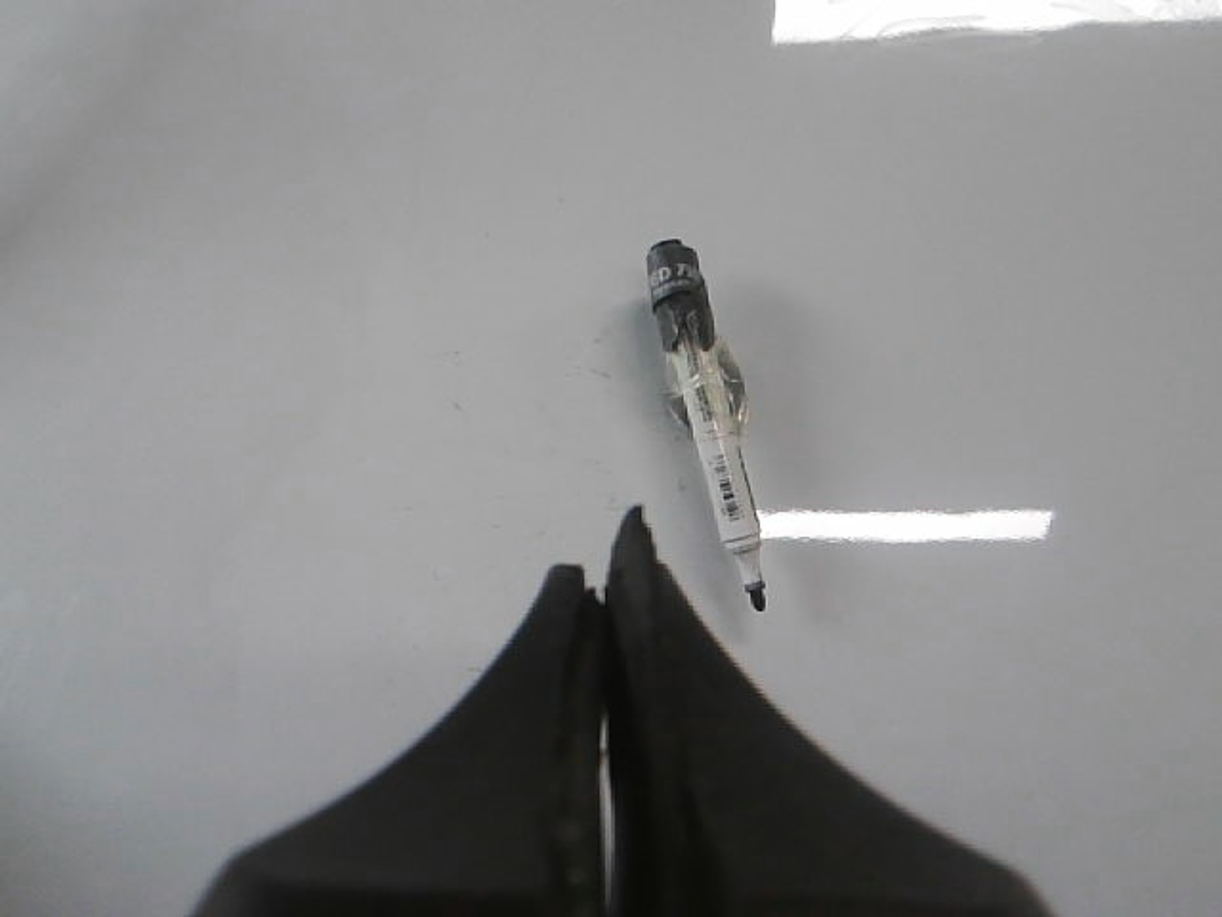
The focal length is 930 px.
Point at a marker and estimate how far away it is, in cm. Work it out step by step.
Location: (694, 344)
Opposite edges: (664, 241), (765, 601)
Apparent span = sqrt((765 - 664)^2 + (601 - 241)^2) = 374 px
Real span ≈ 13.4 cm
Distance from the camera = focal length * real span / apparent span = 930 * 13.4 / 374 = 33.3 cm
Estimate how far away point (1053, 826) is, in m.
0.33
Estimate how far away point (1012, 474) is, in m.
0.35
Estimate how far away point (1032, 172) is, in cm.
36.7
